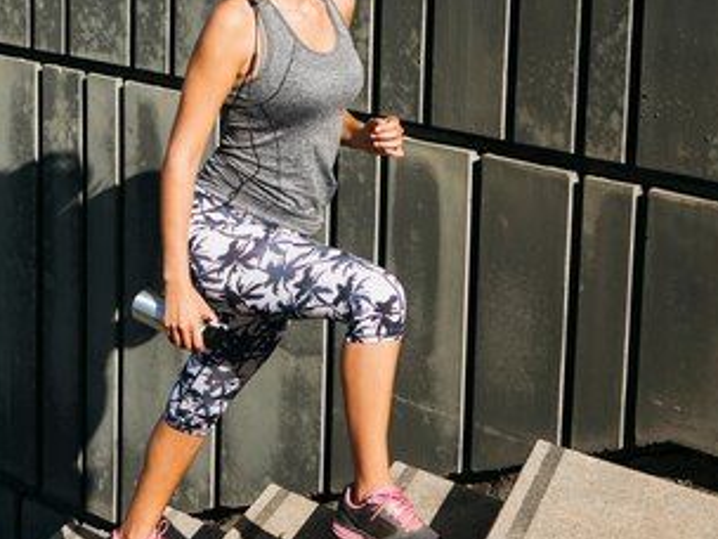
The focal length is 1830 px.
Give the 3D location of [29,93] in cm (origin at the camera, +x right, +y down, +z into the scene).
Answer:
(-108, -58, 598)

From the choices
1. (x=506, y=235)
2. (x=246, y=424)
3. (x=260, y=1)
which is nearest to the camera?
(x=260, y=1)

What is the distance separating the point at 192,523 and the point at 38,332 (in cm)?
111

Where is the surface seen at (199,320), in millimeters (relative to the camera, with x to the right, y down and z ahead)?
(-343, 109, 3942)

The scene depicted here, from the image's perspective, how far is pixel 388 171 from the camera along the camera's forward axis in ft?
16.2

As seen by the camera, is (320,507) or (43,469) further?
(43,469)

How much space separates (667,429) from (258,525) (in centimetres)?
112

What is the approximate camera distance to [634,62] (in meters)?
4.29

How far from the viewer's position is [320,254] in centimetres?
405

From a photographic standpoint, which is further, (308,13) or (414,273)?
(414,273)

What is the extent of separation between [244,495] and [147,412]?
1.57ft

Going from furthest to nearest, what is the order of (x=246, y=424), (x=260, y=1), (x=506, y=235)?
(x=246, y=424) > (x=506, y=235) > (x=260, y=1)

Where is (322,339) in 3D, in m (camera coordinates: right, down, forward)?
(-0.11, 0.20, 5.28)

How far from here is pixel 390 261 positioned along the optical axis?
195 inches

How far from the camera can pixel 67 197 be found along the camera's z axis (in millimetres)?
5921

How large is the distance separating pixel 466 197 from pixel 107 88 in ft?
4.82

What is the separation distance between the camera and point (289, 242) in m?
4.08

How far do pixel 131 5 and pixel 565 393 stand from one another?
1910 millimetres

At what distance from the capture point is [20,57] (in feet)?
19.8

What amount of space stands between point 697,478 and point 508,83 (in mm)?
1073

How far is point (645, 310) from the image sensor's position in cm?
438

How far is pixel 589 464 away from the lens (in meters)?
4.37

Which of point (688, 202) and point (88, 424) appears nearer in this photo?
point (688, 202)
